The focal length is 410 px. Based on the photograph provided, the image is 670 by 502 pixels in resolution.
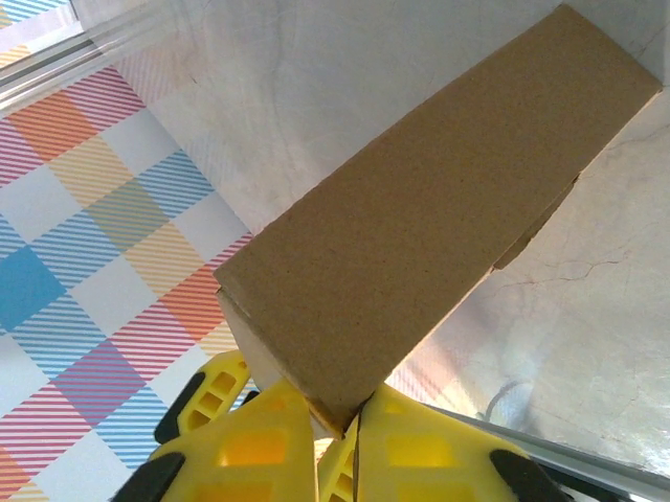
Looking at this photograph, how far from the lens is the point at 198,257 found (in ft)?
2.122

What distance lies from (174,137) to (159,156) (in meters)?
0.075

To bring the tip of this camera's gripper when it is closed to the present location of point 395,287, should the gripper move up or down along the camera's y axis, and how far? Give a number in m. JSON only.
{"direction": "up", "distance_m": 0.027}

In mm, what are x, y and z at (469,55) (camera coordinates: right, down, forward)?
(57, -80, 167)

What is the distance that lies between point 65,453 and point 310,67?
595 mm

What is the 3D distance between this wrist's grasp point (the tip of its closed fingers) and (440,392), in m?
0.391

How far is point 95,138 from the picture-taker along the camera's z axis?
0.632 meters

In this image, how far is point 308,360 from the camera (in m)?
0.084

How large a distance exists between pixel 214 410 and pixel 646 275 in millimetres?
211

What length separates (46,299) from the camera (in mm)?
575

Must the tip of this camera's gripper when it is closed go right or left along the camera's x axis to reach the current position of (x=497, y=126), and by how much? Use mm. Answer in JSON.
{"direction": "right", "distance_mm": 44}

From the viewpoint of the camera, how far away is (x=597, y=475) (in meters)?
0.303

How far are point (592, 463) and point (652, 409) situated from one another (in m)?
0.109

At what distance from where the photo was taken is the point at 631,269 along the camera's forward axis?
0.569 feet

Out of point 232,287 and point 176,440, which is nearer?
point 176,440

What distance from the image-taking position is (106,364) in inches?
22.90

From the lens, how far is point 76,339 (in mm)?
577

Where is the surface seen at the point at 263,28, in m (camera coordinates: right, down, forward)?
(-0.043, -0.143, 0.261)

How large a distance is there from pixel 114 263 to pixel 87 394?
0.188 m

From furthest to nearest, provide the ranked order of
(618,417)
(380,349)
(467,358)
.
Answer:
(467,358) → (618,417) → (380,349)

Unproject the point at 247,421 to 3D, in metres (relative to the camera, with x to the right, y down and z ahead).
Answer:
(-0.015, 0.030, 0.073)

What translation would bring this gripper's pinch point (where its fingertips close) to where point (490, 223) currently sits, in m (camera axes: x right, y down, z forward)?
(0.037, -0.042, 0.006)

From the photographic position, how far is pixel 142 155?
64.9 cm

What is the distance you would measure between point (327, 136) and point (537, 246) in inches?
6.12

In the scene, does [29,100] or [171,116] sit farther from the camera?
[29,100]

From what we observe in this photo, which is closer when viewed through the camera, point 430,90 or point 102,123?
point 430,90

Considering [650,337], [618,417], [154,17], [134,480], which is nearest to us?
[134,480]
